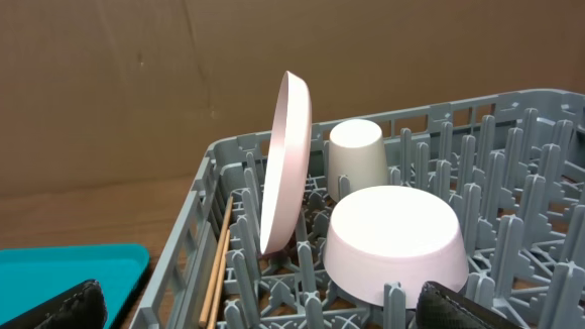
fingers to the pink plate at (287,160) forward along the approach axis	164 millimeters
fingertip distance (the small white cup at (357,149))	284 millimeters
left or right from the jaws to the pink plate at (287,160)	right
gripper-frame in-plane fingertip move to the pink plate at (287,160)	21 millimeters to the right and 22 millimeters down
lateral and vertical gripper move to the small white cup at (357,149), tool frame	103 millimeters to the right and 47 millimeters down
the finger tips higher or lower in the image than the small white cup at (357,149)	lower
